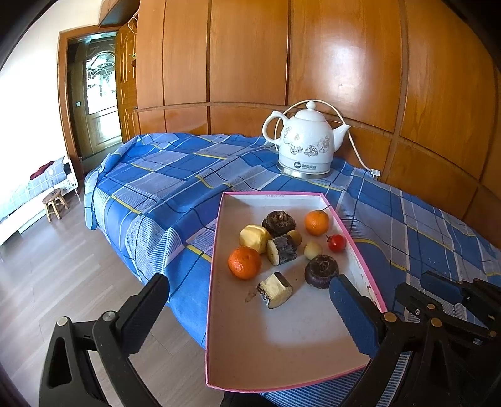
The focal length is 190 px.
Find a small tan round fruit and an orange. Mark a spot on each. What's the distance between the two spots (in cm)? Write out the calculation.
Small tan round fruit: pixel (312, 249), depth ≈ 24.4 cm
Orange: pixel (244, 260), depth ≈ 21.0 cm
Offset across the image ≈ 8.9 cm
Depth offset = 24.4 - 21.0 = 3.4 cm
Distance = sqrt(offset across the image^2 + depth offset^2) = sqrt(8.9^2 + 3.4^2) = 9.5 cm
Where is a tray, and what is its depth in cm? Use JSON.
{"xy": [298, 344], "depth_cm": 16.1}
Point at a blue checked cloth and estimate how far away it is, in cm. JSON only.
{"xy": [153, 195], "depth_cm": 38.8}
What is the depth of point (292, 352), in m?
0.15
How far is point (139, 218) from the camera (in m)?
0.32
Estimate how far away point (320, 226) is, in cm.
27.8
